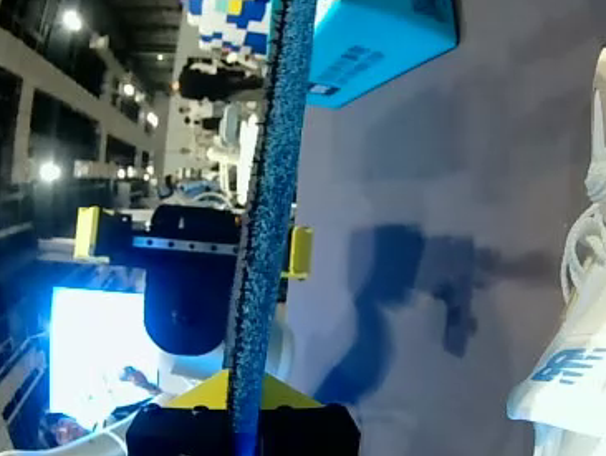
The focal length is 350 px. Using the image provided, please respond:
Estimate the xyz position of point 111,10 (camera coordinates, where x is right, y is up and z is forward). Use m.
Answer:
(-4.184, 5.207, 6.086)

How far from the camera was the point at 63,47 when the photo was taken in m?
5.109

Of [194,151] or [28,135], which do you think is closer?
[28,135]

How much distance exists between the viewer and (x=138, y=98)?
6.748 m

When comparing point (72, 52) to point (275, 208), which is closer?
point (275, 208)

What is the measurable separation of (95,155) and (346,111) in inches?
289.51

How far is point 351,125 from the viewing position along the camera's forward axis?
587 millimetres

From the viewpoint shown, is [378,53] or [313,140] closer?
[378,53]

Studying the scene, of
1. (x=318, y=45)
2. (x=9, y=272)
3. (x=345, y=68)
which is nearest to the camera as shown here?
(x=318, y=45)

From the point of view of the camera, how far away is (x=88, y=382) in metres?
1.510

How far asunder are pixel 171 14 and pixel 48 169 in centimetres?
434.6

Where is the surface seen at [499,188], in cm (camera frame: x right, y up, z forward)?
(17.8, 3.7, 27.7)

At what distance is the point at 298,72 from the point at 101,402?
6.760 feet

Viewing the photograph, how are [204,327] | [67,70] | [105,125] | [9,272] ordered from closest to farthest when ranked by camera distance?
[204,327] < [9,272] < [67,70] < [105,125]

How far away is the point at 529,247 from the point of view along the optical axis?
0.790 feet

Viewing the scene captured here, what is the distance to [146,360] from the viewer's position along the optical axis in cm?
167.0

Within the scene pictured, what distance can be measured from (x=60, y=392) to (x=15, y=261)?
481.8 cm

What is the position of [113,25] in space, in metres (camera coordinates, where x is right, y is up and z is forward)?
(-4.170, 4.841, 6.255)

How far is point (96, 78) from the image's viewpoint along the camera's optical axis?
6249mm

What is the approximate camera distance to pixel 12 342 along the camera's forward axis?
14.265ft

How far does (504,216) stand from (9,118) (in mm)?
6591

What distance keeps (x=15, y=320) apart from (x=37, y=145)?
3.295 meters

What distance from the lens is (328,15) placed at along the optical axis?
30.0 cm
